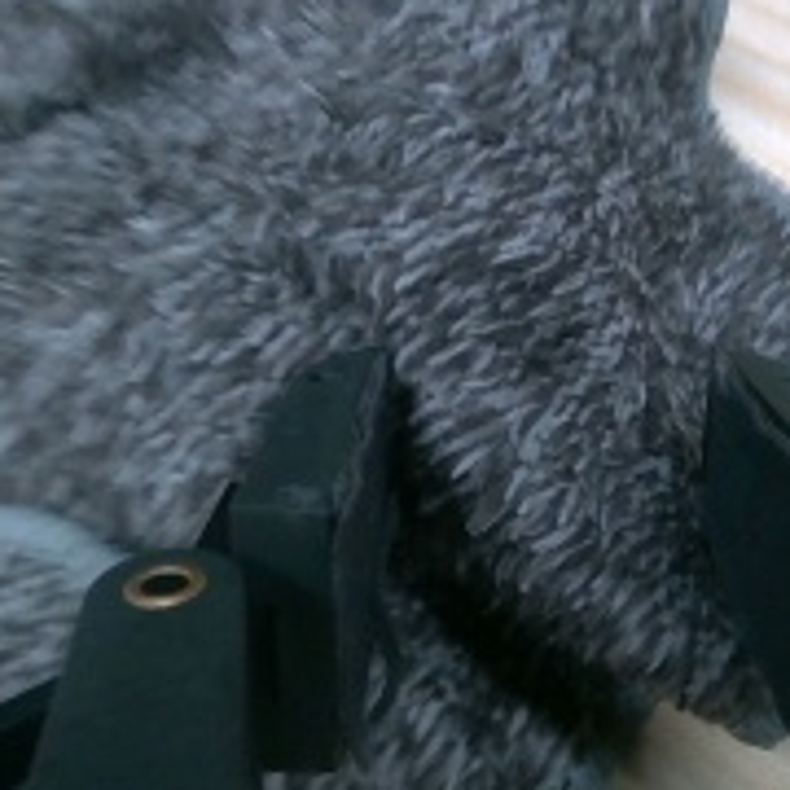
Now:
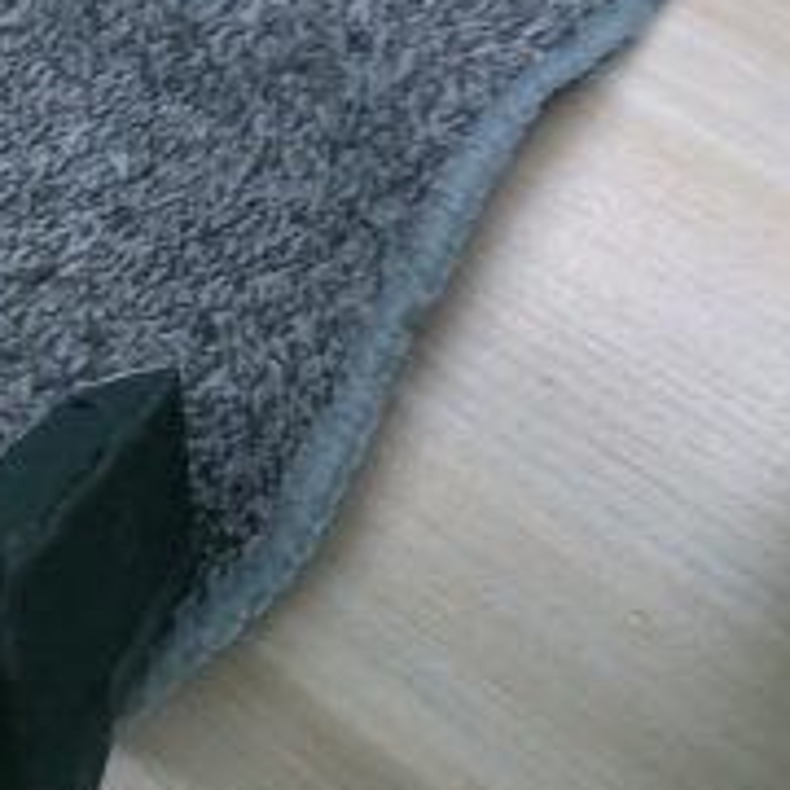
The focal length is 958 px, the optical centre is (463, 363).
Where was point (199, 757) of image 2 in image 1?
out of view
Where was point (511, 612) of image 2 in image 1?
out of view
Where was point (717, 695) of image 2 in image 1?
out of view
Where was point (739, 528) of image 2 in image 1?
out of view
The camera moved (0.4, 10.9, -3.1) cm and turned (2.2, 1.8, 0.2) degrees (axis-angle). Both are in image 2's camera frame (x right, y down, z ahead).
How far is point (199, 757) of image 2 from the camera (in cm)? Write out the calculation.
Match in image 1: out of view, so can't triangulate
Estimated depth ≈ 9.8 cm
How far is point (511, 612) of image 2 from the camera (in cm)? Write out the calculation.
Match in image 1: out of view, so can't triangulate
Estimated depth ≈ 10.5 cm
